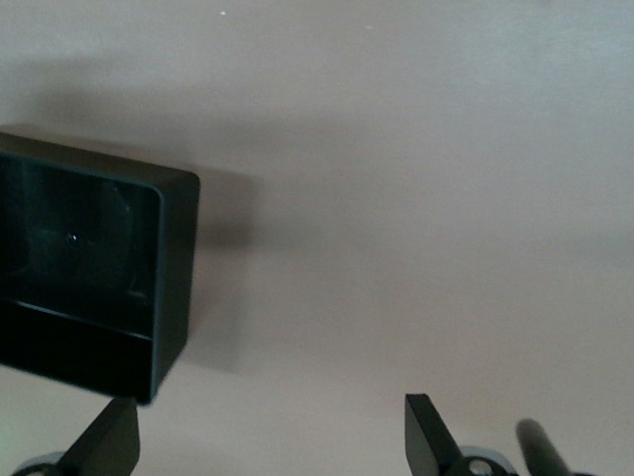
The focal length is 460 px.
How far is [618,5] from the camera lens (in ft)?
1.217

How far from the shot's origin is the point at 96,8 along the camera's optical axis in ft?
1.453

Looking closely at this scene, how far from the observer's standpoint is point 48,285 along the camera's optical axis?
521mm

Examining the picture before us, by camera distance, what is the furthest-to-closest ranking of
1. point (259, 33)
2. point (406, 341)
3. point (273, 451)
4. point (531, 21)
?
point (273, 451)
point (406, 341)
point (259, 33)
point (531, 21)

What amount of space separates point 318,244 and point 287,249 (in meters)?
0.034

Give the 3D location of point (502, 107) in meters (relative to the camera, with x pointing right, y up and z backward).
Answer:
(0.165, 0.117, -0.409)

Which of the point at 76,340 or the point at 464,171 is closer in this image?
the point at 464,171

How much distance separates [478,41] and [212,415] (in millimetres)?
520

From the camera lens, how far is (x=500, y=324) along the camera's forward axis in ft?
1.550

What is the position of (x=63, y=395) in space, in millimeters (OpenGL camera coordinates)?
(-337, -210, -587)

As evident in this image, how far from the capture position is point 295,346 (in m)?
0.526

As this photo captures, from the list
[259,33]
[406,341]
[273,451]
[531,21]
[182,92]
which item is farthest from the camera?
[273,451]

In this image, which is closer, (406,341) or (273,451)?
(406,341)

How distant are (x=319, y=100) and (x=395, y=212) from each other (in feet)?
0.437

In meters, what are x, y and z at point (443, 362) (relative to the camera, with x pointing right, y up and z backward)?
(0.137, -0.136, -0.498)

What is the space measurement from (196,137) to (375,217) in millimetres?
203

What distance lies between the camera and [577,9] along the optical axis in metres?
0.377

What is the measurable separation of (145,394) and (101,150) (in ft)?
0.862

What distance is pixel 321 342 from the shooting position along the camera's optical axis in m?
0.518

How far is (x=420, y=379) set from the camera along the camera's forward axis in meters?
0.509

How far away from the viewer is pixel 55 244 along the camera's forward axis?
0.505 meters

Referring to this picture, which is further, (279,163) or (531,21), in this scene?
(279,163)

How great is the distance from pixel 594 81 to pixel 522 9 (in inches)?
3.42
